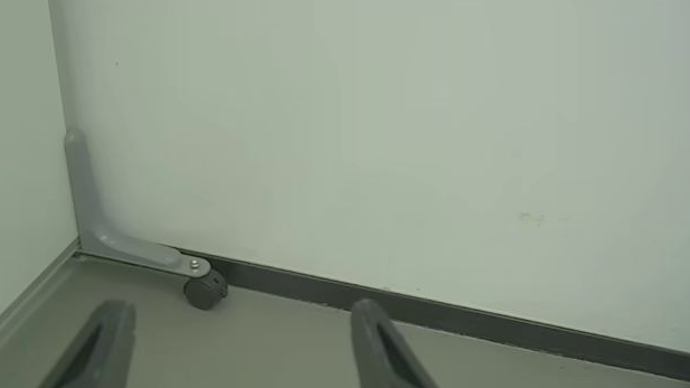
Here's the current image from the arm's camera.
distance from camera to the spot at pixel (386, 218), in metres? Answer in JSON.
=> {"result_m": 0.775}
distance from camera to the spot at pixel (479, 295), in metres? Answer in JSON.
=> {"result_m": 0.816}
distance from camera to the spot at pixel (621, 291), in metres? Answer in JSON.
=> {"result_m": 0.786}
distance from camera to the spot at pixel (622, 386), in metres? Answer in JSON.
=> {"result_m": 0.806}
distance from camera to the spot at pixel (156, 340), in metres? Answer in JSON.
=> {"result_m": 0.712}
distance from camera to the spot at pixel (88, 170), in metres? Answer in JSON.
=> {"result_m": 0.754}
